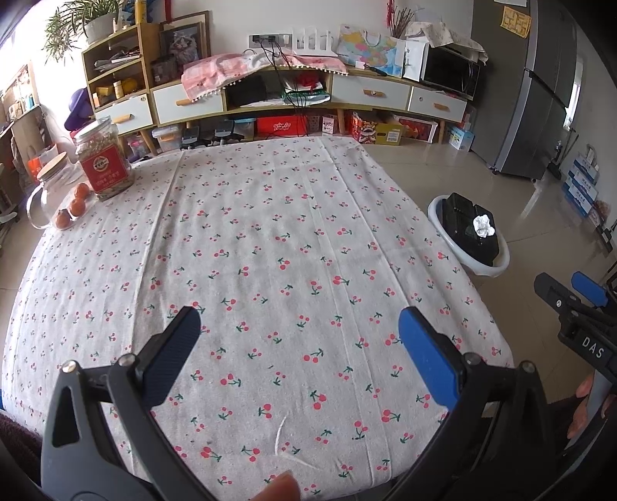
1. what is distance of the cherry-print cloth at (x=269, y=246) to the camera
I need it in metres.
0.28 metres.
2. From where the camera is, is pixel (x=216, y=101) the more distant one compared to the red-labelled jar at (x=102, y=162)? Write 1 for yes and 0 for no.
1
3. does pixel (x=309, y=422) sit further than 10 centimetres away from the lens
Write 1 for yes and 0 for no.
1
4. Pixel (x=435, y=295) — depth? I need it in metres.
0.24 metres.
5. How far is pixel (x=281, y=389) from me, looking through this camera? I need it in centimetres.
17 centimetres.
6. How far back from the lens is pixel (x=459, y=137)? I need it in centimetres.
128 centimetres.
